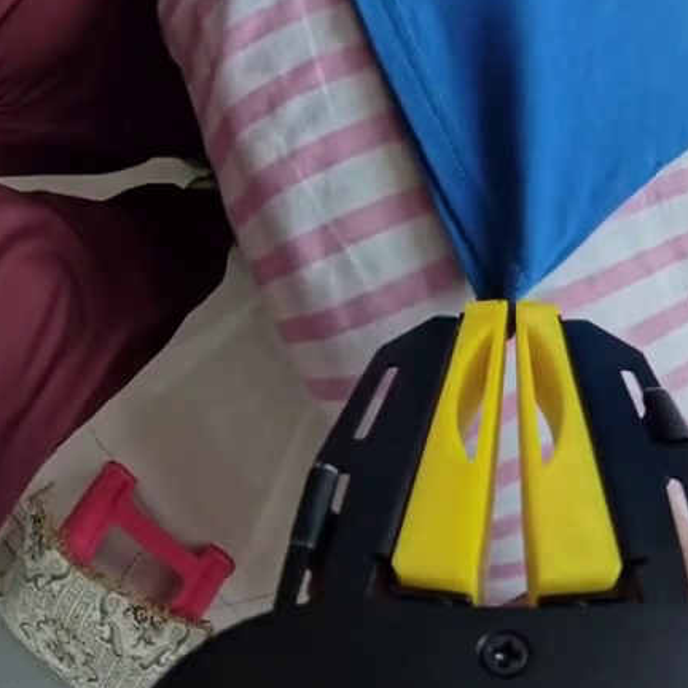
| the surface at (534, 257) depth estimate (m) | 0.172 |
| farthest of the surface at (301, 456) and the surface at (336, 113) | surface at (301, 456) |
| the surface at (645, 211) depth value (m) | 0.173 |
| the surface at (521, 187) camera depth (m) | 0.165 |
